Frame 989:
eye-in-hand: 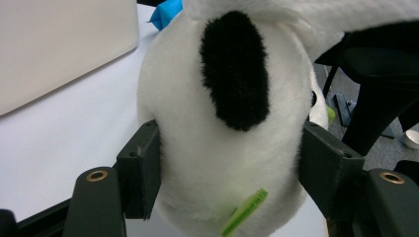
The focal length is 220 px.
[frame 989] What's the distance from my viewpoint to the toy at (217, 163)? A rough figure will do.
Maybe 85 mm.
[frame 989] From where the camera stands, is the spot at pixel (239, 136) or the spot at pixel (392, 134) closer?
The spot at pixel (239, 136).
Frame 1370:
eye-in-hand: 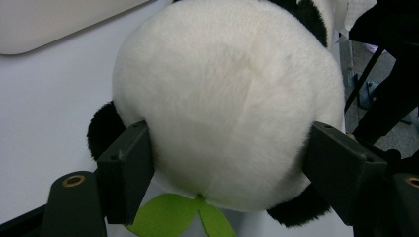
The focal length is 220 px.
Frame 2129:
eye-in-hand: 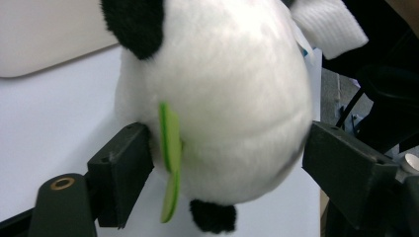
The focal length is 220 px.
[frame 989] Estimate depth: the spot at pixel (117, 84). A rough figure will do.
295 mm from the camera.
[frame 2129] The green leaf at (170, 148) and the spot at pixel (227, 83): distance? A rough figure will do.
Somewhere around 32 mm.
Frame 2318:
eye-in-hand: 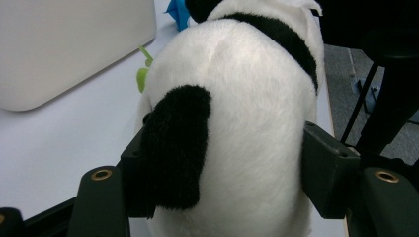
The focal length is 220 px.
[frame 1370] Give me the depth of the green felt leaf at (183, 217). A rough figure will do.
Estimated at 155 mm.
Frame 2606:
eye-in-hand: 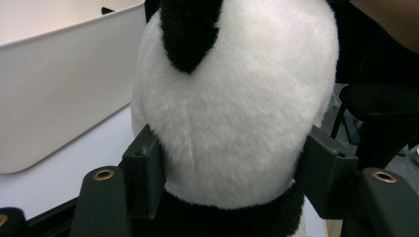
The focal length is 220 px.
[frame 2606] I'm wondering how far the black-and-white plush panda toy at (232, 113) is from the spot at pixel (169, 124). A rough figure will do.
Roughly 29 mm in a straight line.
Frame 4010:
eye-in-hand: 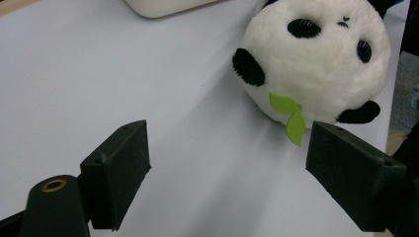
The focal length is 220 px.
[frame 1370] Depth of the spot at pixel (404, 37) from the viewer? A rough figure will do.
Somewhere near 306 mm.
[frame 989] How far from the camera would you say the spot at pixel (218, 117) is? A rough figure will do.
The depth is 86 mm.
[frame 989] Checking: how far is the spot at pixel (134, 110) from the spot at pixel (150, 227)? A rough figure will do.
I get 142 mm.
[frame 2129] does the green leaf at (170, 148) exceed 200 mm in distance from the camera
Nope
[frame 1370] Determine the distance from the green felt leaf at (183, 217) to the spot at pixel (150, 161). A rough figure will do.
Roughly 81 mm in a straight line.
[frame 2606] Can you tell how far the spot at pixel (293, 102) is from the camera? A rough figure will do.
Roughly 81 mm.
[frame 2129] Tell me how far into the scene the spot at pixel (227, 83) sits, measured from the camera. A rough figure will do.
I'd estimate 72 mm.
